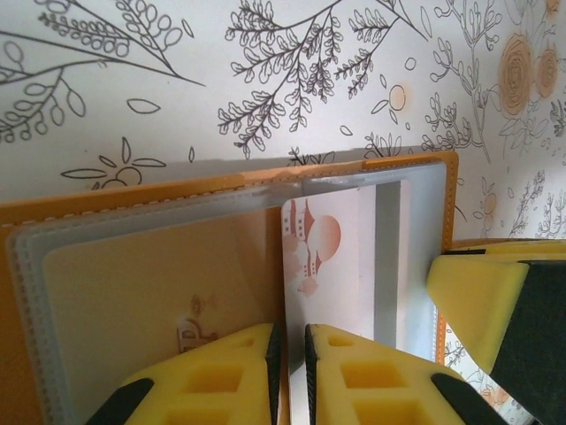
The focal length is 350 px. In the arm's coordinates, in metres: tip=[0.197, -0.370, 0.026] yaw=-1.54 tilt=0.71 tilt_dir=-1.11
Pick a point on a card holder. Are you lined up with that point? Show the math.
Card holder: at (177, 191)
Going straight down, the gripper lands at: (292, 339)
Offset right in the image ≈ -0.027 m
Offset up in the image ≈ 0.042 m
Image right, in the arm's axes = (cos(yaw), sin(yaw)) = (cos(-1.54), sin(-1.54)) = (0.031, -1.000)
Image up, in the arm's axes = (-sin(yaw), cos(yaw)) = (1.000, 0.031)
Move = offset right × image right + offset up × image up = -0.027 × (0.031, -1.000) + 0.042 × (1.000, 0.031) = (0.041, 0.028) m
Target = tip + move = (0.197, -0.370) + (0.041, 0.028) = (0.238, -0.342) m
Distance to move = √(0.041² + 0.028²) = 0.050 m
Lined up (within 0.02 m)? 0.050 ≥ 0.02, so no
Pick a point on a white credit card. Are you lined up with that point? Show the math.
White credit card: at (332, 258)
Going straight down, the gripper lands at: (292, 339)
Offset right in the image ≈ 0.013 m
Offset up in the image ≈ 0.021 m
Image right, in the arm's axes = (cos(yaw), sin(yaw)) = (cos(-1.54), sin(-1.54)) = (0.031, -1.000)
Image up, in the arm's axes = (-sin(yaw), cos(yaw)) = (1.000, 0.031)
Move = offset right × image right + offset up × image up = 0.013 × (0.031, -1.000) + 0.021 × (1.000, 0.031) = (0.021, -0.012) m
Target = tip + move = (0.197, -0.370) + (0.021, -0.012) = (0.218, -0.382) m
Distance to move = √(0.021² + (-0.012)²) = 0.024 m
Lined up (within 0.02 m)? 0.024 ≥ 0.02, so no
